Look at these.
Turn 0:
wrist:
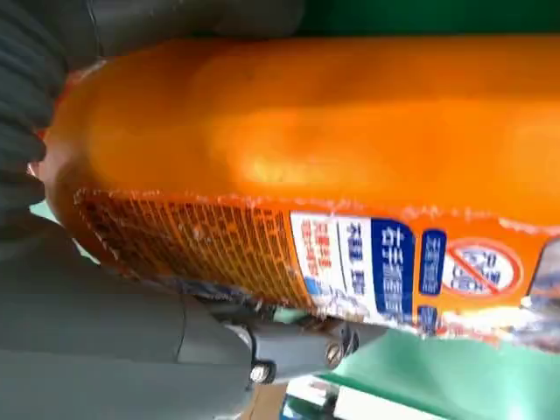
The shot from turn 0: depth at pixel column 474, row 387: 38.4 centimetres
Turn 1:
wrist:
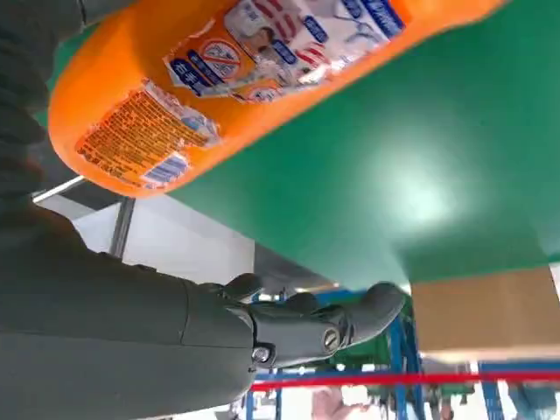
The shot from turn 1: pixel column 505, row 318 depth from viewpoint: 53.8 centimetres
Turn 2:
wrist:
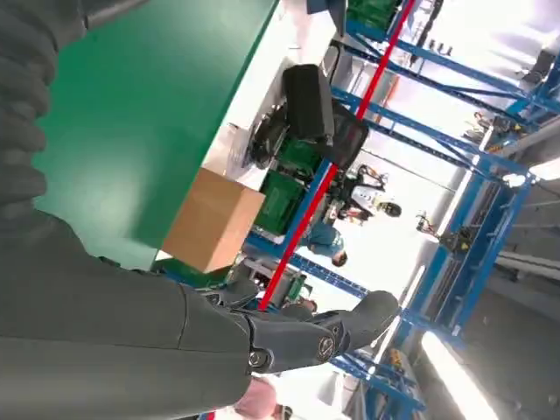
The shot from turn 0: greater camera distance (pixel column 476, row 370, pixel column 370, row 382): Pixel column 370, row 382
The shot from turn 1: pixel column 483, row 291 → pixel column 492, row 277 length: 2.6 centimetres
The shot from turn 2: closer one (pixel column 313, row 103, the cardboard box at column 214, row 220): The cardboard box at column 214, row 220
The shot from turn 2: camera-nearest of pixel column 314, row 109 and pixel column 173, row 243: Pixel column 173, row 243
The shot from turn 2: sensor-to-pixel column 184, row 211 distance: 86.7 centimetres
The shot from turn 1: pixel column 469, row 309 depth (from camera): 57.1 centimetres
